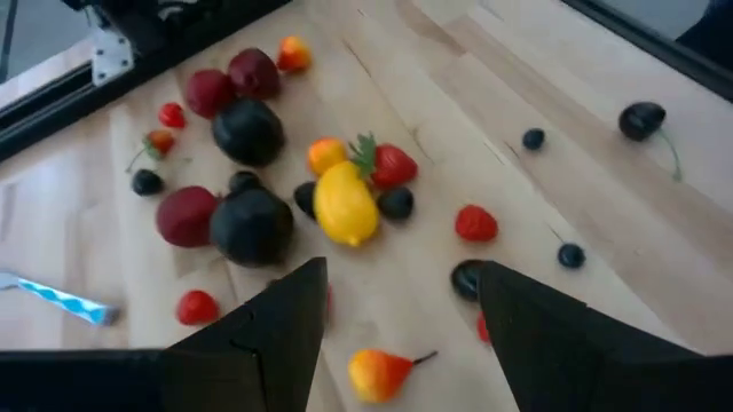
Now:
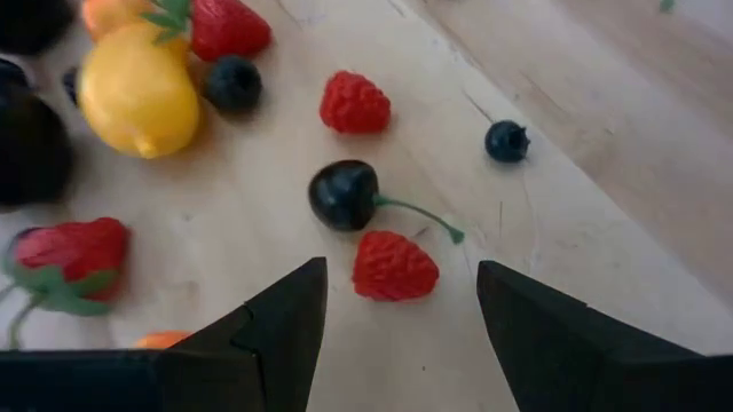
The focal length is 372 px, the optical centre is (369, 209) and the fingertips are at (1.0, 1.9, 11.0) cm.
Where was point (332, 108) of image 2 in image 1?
[465, 228]
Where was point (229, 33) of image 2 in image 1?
[398, 173]
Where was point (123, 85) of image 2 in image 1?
[343, 203]
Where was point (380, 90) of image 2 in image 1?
[493, 217]
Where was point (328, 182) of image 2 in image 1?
[464, 272]
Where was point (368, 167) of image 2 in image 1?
[487, 266]
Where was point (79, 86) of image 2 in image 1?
[314, 201]
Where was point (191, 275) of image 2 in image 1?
[371, 317]
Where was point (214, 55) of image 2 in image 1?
[388, 184]
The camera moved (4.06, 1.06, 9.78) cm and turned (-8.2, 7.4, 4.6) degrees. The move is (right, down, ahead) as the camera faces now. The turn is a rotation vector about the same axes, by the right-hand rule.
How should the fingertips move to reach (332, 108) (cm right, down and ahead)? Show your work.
Same point in image 1: (465, 228)
Lens distortion: small
Corrected for the turn = (465, 228) rotated by (8.2, -7.4, -4.6) degrees = (414, 169)
Shift in x = 414 - 332 = 82 px
Pixels from centre = 414 - 369 = 45 px
Depth = (focal length * move right - pixels from centre * move ahead) / shift = (372 * 4.06 - 45 * 9.78) / 82 = (1510.32 - 440.1) / 82 = 1070.22 / 82 = 13.1 cm
Right of the camera = (x - centre x) * depth / focal length = (332 - 369) * 13.1 / 372 = -1.3 cm
Down from the camera = (y - centre y) * depth / focal length = (108 - 209) * 13.1 / 372 = -3.6 cm
Offset = (right, down, depth) - fingertips = (-1.3, -3.6, 13.1) - (1.0, 1.9, 11.0) = (-2.3, -5.5, 2.1) cm
Would closing now pinch that exact spot? no
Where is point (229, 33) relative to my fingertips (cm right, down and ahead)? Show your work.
Same point in image 1: (398, 173)
Lens distortion: small
Corrected for the turn = (398, 173) rotated by (8.2, -7.4, -4.6) degrees = (345, 118)
Shift in x = 345 - 229 = 116 px
Pixels from centre = 345 - 369 = -24 px
Depth = (focal length * move right - pixels from centre * move ahead) / shift = (372 * 4.06 - (-24) * 9.78) / 116 = (1510.32 - (-234.72)) / 116 = 1745.04 / 116 = 15.0 cm
Right of the camera = (x - centre x) * depth / focal length = (229 - 369) * 15.0 / 372 = -5.6 cm
Down from the camera = (y - centre y) * depth / focal length = (33 - 209) * 15.0 / 372 = -7.1 cm
Offset = (right, down, depth) - fingertips = (-5.6, -7.1, 15.0) - (1.0, 1.9, 11.0) = (-6.6, -9.0, 4.0) cm
Would closing now pinch that exact spot? no
